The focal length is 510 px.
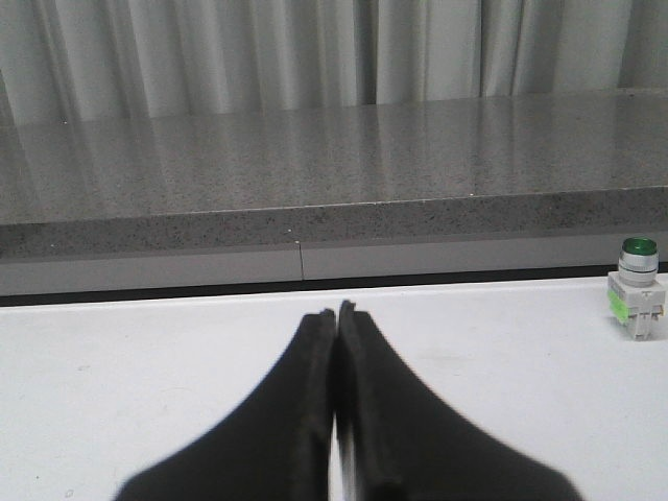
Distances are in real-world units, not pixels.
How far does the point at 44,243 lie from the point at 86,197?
0.078 m

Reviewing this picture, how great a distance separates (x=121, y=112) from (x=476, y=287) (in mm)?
877

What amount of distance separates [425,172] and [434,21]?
21.13 inches

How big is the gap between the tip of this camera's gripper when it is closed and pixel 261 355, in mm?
344

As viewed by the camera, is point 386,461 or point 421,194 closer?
point 386,461

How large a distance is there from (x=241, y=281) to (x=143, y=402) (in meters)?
0.176

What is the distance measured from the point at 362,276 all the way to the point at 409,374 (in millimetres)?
466

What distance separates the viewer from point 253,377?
420 mm

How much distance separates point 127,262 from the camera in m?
0.540

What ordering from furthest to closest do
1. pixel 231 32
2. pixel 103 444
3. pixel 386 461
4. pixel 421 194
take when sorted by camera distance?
pixel 231 32, pixel 421 194, pixel 103 444, pixel 386 461

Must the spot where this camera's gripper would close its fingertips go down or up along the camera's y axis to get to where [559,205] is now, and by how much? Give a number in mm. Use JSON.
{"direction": "up", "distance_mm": 56}

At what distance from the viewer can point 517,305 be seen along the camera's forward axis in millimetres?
492

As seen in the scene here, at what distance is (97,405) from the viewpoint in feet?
1.317

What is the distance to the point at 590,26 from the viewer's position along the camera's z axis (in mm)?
1045

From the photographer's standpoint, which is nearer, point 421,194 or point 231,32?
point 421,194

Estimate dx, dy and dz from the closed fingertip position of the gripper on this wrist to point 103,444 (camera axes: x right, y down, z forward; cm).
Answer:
(-16.1, 11.7, 24.8)

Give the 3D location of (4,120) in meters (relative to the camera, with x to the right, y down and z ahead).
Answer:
(-0.678, -0.224, 1.067)

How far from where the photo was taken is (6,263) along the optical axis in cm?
53.5

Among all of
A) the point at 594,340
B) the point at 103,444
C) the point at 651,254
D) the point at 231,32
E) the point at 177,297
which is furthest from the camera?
the point at 231,32

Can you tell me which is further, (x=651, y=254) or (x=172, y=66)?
(x=172, y=66)

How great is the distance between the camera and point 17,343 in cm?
49.0

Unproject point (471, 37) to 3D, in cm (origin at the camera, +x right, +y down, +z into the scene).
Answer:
(26.2, -36.9, 99.4)

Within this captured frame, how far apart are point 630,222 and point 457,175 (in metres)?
0.171

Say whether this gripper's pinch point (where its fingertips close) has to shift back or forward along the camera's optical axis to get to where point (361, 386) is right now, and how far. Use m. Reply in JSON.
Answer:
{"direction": "back", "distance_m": 0.036}

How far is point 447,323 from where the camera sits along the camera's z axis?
473mm

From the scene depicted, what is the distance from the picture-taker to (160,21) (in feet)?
3.270

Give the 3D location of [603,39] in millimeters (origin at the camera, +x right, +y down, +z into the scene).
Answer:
(541, -383, 1046)
